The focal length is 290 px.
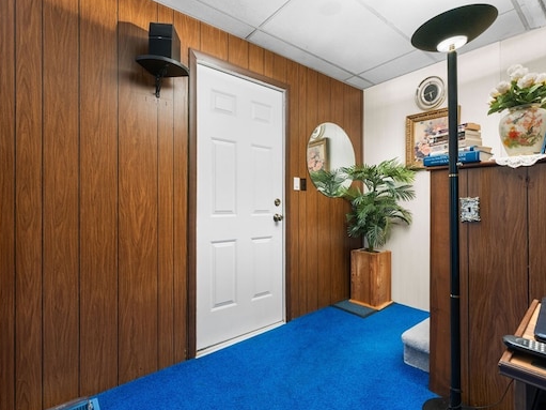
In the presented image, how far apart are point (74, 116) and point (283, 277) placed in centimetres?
192

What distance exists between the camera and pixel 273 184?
8.23 ft

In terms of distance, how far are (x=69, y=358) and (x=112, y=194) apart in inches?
36.0

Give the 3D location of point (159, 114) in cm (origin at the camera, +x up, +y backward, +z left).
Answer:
(59, -188, 73)

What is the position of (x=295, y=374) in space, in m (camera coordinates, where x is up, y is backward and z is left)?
(-1.06, -1.84, -0.14)

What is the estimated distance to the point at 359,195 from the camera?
302 cm

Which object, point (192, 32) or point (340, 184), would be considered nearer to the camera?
point (192, 32)

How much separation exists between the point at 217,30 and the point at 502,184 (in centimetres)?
208

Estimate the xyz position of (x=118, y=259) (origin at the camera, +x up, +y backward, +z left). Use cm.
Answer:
(-32, -173, 92)

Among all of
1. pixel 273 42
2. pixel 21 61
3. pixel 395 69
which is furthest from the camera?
pixel 395 69

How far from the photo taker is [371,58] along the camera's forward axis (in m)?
2.60

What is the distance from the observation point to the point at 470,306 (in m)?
1.49

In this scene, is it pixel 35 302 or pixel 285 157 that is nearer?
pixel 35 302

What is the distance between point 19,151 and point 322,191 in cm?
228

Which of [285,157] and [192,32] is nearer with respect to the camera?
[192,32]

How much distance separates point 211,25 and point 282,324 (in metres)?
2.46

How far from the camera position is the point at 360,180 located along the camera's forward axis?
10.1 ft

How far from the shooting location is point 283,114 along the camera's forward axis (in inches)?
101

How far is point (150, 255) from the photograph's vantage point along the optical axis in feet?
6.08

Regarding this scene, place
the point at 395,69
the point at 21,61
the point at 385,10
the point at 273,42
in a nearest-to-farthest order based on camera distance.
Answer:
the point at 21,61 → the point at 385,10 → the point at 273,42 → the point at 395,69

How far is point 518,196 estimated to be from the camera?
4.33 ft

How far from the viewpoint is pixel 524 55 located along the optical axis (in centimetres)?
221

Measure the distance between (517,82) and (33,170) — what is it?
2373mm
